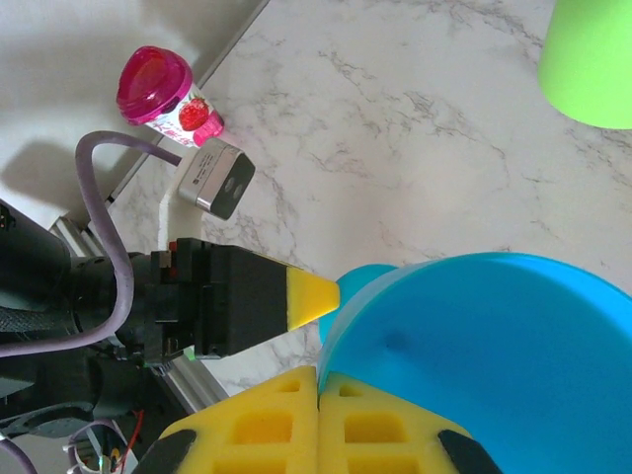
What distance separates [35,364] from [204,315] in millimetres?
205

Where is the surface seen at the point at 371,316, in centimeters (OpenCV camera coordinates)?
(1.8, 2.4, 12.4)

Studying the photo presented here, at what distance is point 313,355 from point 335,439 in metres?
0.325

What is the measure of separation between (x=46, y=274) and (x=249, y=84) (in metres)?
0.404

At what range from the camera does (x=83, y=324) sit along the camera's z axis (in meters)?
0.225

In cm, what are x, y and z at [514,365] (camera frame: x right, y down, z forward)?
(6.3, 4.0, 12.1)

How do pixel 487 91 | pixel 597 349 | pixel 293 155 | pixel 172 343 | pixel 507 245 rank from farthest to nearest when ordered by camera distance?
pixel 293 155
pixel 487 91
pixel 507 245
pixel 172 343
pixel 597 349

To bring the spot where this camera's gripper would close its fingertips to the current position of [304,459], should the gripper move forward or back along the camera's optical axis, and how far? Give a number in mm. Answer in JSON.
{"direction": "back", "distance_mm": 36}

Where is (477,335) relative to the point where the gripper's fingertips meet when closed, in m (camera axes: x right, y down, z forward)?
(0.051, -0.006, 0.030)

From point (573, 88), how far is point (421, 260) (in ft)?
0.646

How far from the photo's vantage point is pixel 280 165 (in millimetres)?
464

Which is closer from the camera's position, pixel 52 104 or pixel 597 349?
pixel 597 349

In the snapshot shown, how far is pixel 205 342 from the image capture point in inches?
8.48

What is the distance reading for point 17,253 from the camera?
18.1 centimetres

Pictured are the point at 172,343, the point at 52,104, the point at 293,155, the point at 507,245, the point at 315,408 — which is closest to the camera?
the point at 315,408

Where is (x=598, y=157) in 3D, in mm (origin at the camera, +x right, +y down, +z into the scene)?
(243, -71, 330)

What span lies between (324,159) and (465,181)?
6.11 inches

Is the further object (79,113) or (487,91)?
(79,113)

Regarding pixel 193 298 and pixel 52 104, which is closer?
pixel 193 298

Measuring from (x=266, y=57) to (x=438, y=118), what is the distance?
26.6 cm

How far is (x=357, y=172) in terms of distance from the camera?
1.375 ft

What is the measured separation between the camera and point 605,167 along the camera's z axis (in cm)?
32.6

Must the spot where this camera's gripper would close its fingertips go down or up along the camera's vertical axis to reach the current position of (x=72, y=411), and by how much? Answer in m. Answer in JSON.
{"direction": "down", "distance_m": 0.114}

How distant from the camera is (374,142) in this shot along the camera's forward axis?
16.63 inches

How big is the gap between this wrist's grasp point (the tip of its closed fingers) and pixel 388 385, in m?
0.042

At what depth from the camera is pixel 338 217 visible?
41.2cm

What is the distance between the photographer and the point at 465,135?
0.384 meters
